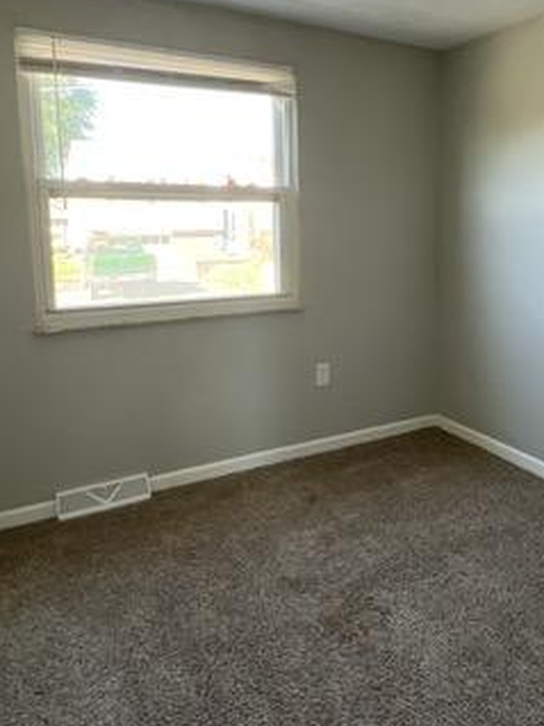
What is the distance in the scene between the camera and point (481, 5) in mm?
2474

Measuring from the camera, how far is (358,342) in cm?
340

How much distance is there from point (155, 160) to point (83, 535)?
1.63 metres

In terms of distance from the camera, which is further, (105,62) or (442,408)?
(442,408)

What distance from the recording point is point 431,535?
8.23 ft

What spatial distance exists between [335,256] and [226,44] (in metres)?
1.16

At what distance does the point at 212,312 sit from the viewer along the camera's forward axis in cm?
302

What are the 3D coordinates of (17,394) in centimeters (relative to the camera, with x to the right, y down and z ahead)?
(-102, 11, 277)

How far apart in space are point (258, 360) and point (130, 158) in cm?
113

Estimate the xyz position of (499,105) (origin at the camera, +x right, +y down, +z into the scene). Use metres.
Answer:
(1.18, -1.34, 2.87)

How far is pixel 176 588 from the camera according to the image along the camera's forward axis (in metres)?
2.34

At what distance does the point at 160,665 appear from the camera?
197cm

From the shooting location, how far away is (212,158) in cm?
290

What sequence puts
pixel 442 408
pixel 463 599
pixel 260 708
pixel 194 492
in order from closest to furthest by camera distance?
pixel 260 708
pixel 463 599
pixel 194 492
pixel 442 408

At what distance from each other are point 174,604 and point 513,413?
188 cm

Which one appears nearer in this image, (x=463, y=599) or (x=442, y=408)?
(x=463, y=599)

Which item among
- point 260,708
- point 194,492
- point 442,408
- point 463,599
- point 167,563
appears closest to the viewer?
point 260,708

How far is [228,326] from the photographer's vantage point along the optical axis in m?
3.09

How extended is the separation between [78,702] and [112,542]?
848mm

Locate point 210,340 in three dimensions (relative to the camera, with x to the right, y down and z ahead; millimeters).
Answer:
(-273, -131, 3065)

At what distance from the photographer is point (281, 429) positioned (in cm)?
330

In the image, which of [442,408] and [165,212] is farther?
[442,408]

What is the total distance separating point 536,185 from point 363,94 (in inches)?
41.4
